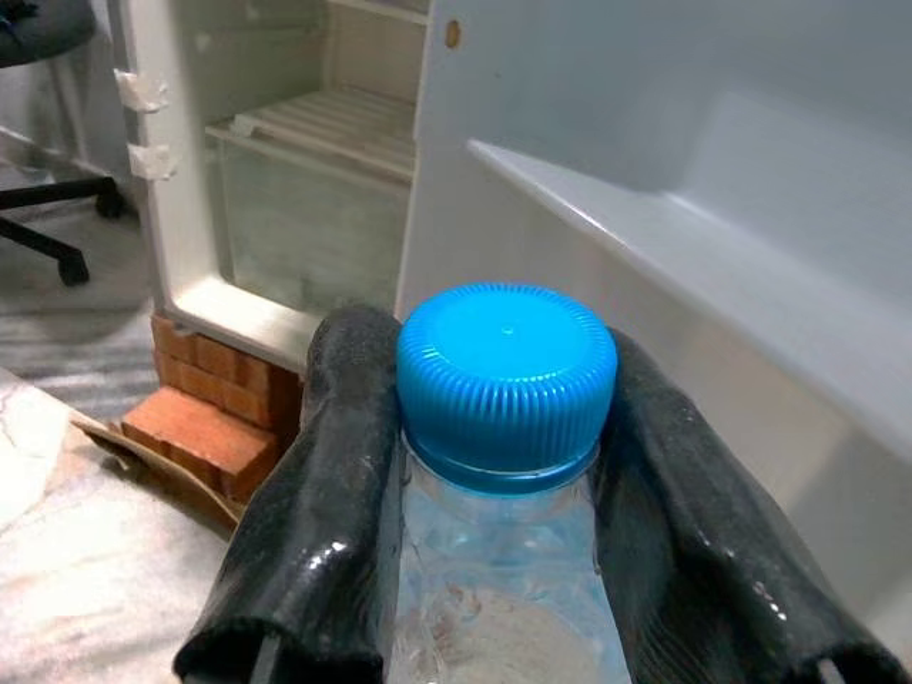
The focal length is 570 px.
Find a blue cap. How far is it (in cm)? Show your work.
Pixel: (508, 366)
Endpoints: (398, 389), (613, 389)
Size in pixels = 613 - 398 = 215 px
Real size ≈ 2.7 cm
Distance from the camera = focal length · real size / size in pixels = 570 · 2.7 / 215 = 7.2 cm
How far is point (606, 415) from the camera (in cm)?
7.4
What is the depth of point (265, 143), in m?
0.690
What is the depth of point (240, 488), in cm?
82.7
